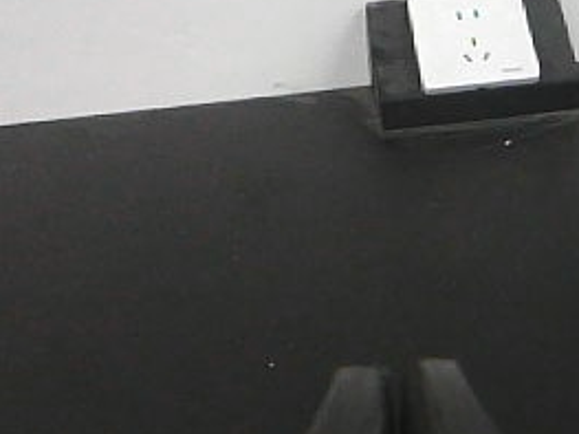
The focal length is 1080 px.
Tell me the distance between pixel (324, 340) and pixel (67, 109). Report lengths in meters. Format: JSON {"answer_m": 0.379}
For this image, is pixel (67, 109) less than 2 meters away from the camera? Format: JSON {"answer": true}
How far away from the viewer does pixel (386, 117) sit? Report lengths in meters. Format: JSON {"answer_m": 0.761}
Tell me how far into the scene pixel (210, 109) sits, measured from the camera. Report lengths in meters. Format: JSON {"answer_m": 0.839}
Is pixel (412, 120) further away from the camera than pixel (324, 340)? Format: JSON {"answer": true}
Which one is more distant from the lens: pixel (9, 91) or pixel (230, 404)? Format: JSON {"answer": "pixel (9, 91)"}
